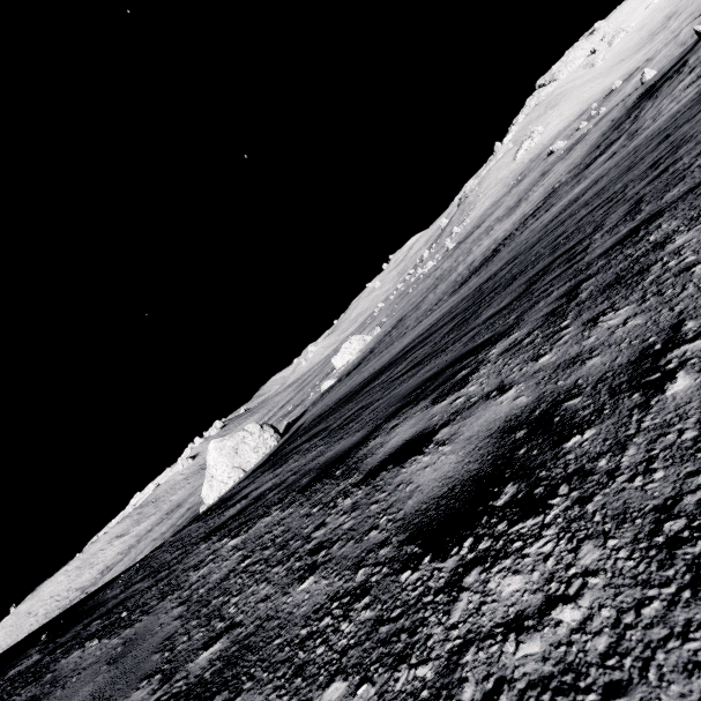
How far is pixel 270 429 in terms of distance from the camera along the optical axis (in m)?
24.1

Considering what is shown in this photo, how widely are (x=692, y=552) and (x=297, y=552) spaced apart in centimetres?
192

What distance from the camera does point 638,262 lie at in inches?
112

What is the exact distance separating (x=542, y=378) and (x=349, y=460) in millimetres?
1791

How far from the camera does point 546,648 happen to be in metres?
0.82

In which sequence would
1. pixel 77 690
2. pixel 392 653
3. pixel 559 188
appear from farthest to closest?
pixel 559 188, pixel 77 690, pixel 392 653

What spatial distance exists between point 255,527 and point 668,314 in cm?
336

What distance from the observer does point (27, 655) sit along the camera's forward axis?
417cm

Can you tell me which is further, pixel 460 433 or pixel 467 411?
pixel 467 411

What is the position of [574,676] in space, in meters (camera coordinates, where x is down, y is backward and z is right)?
(0.65, -0.74, 0.45)

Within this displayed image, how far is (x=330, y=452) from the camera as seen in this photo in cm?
431

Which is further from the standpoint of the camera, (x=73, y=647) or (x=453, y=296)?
(x=453, y=296)

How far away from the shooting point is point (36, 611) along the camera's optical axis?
6340cm

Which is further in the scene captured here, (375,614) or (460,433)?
(460,433)

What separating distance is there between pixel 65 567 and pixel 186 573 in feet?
328

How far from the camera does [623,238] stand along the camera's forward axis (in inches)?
168

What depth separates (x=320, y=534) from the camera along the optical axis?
7.29ft

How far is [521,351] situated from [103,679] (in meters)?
3.50

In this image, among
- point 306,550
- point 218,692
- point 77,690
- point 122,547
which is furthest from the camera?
point 122,547

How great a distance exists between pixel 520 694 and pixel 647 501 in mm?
576

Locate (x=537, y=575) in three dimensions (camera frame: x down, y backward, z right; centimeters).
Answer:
(61, -100, 51)

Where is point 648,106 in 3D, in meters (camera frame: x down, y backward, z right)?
(-16.98, -26.17, 20.79)

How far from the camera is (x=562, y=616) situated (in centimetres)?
86
